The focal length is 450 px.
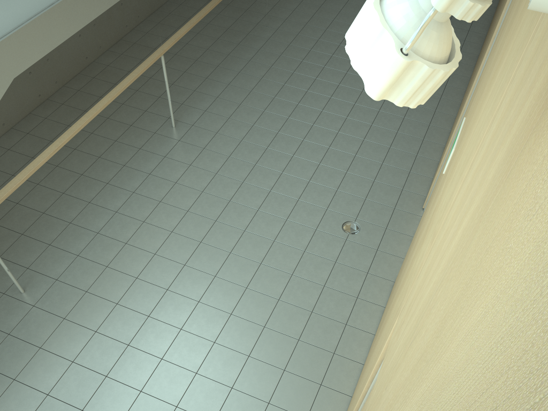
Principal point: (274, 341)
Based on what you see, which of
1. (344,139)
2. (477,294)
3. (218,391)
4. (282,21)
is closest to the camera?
(477,294)

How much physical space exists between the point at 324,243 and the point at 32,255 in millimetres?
2799

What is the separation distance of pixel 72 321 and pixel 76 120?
2.92 meters

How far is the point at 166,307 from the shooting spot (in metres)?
4.04

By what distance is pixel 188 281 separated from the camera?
420 centimetres

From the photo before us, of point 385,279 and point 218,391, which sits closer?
point 218,391

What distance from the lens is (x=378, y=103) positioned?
579cm

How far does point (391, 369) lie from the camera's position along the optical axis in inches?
41.8

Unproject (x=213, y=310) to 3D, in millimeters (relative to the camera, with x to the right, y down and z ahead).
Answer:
(-536, -280, 4045)

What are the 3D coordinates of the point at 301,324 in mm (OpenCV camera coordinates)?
(238, -150, 3998)

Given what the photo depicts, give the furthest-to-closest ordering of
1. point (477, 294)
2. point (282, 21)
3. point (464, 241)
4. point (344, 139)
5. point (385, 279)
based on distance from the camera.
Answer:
point (282, 21), point (344, 139), point (385, 279), point (464, 241), point (477, 294)

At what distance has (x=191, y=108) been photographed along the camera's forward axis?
559 cm

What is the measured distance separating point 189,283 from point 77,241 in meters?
1.23

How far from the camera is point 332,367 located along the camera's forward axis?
378 cm

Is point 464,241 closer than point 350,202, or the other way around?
point 464,241

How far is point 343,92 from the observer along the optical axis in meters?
5.88

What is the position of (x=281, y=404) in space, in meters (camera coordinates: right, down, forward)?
(0.06, 0.50, 3.60)

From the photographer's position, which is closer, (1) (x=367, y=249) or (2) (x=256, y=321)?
(2) (x=256, y=321)

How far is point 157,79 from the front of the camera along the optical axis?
5893 mm

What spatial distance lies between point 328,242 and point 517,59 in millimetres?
3611

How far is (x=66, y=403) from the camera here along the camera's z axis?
11.6 feet

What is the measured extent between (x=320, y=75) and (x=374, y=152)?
5.45ft

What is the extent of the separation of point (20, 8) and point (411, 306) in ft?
12.3
